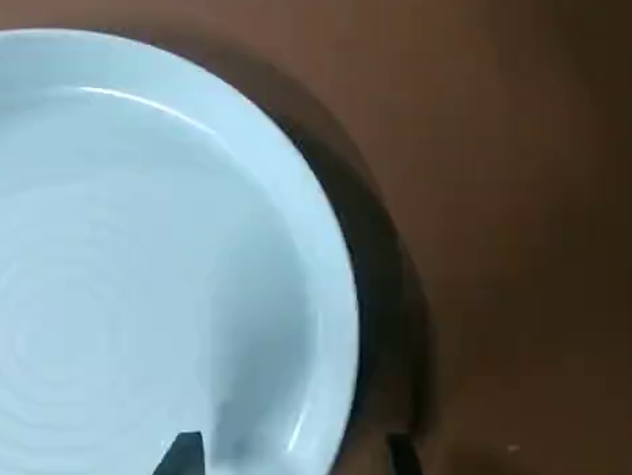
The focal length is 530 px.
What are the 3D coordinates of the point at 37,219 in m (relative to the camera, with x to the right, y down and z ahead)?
(-0.087, -0.006, 0.165)

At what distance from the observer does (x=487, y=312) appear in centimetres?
16.7

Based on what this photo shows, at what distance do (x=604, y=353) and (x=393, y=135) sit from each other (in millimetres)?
99

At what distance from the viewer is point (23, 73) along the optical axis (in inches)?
6.64

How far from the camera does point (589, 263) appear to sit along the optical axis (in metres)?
0.17

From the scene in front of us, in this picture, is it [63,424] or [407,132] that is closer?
[63,424]

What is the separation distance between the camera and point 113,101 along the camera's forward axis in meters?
0.17

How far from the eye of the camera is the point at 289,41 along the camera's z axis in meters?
0.18

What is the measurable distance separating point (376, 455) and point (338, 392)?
25 mm

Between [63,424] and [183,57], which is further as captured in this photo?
[183,57]

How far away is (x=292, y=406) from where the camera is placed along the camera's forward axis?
15.7cm

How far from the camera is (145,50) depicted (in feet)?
0.54

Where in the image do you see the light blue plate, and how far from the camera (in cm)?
(94, 295), 16.2 cm

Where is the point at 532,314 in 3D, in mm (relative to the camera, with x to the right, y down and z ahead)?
(70, 25, 167)

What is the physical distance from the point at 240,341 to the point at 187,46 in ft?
0.32

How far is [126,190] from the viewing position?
16.8cm

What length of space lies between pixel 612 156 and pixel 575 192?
0.02m

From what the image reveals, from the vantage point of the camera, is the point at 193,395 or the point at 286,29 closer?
the point at 193,395
